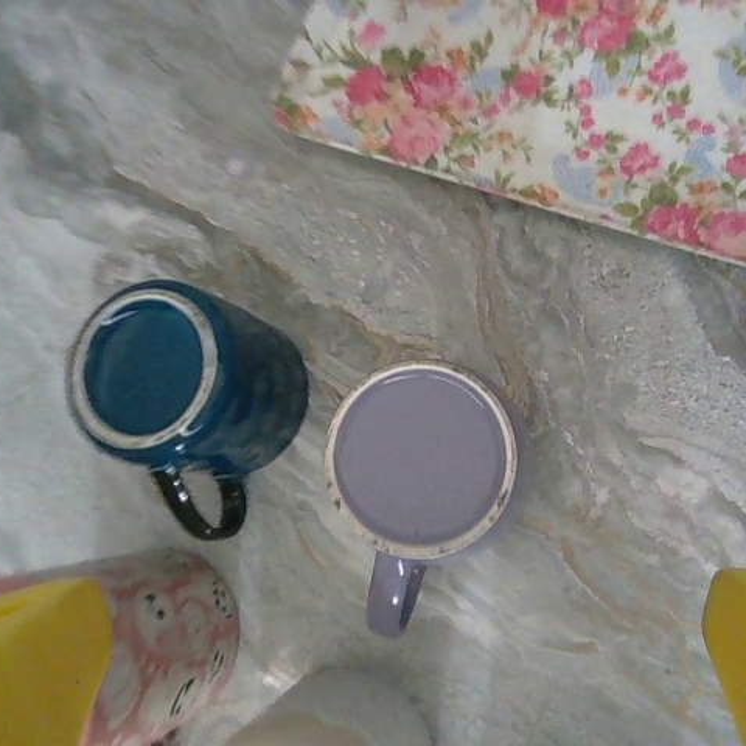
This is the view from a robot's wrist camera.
A person stands across from the camera looking straight at it. To that person, is the upside-down lilac mug at 420,460 on the right or left side of the blue mug at 182,381?
(A) right
(B) left
(B) left
If someone blew on the blue mug at 182,381 from the side facing away from the middle of the photo, which way would it drift in the image, left or right?
(A) left
(B) right
(B) right
